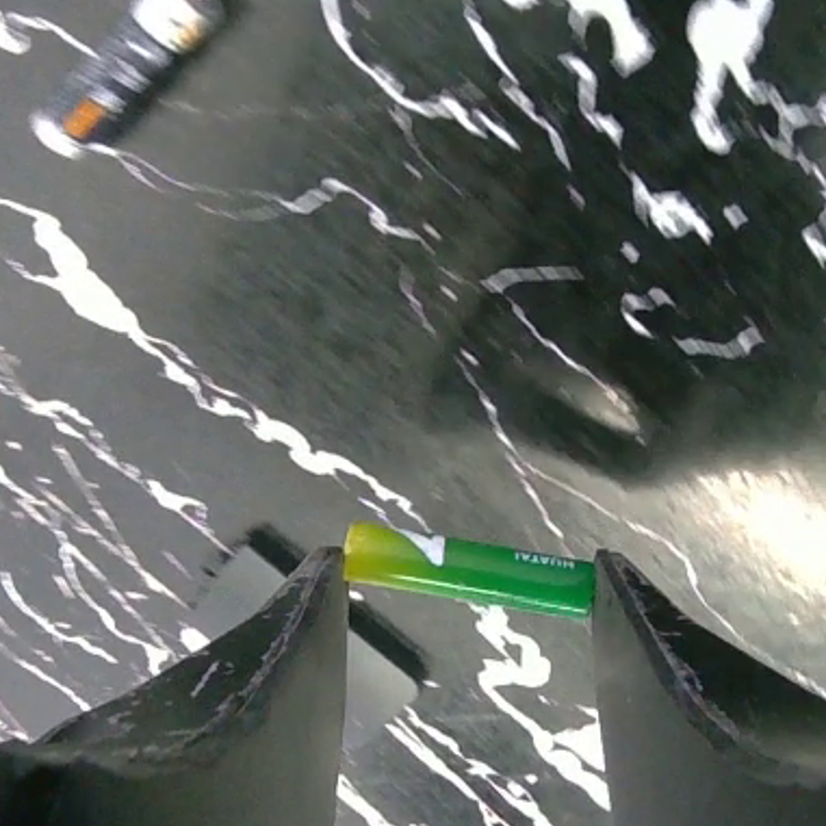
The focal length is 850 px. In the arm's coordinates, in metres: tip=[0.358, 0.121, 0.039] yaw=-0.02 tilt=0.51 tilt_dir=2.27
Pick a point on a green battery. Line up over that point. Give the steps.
Green battery: at (439, 566)
Where the gripper would land: (477, 579)
Offset right in the image ≈ -0.005 m
Offset up in the image ≈ 0.004 m
Image right, in the arm's axes = (cos(yaw), sin(yaw)) = (cos(-0.02), sin(-0.02)) = (1.000, -0.020)
Image up, in the arm's axes = (-sin(yaw), cos(yaw)) = (0.020, 1.000)
Move = offset right * image right + offset up * image up = -0.005 * (1.000, -0.020) + 0.004 * (0.020, 1.000) = (-0.005, 0.004) m
Target = tip + move = (0.358, 0.121) + (-0.005, 0.004) = (0.353, 0.125) m
Length of the move = sqrt((-0.005)^2 + 0.004^2) = 0.006 m
Lined up before moving (within 0.02 m)? 0.006 < 0.02, so yes
